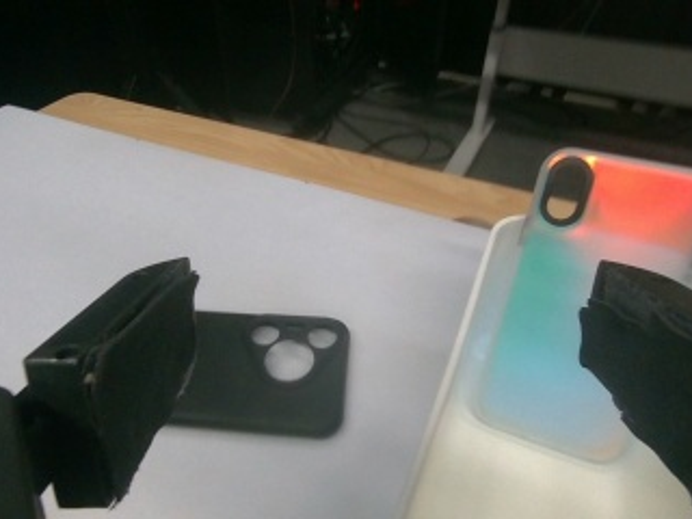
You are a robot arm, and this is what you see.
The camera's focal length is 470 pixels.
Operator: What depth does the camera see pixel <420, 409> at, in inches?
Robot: Roughly 10.3 in from the viewpoint.
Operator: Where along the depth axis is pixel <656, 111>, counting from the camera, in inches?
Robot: Roughly 71.3 in from the viewpoint.
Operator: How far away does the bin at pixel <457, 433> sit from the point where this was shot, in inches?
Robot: Looks like 9.8 in.
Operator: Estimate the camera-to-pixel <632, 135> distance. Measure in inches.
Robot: It's about 68.5 in away.
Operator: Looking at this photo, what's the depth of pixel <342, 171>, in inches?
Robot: The depth is 18.7 in.
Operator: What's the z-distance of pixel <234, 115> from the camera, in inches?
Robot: About 65.3 in.
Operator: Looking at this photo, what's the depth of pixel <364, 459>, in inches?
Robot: The camera is 9.5 in from pixel <364, 459>.
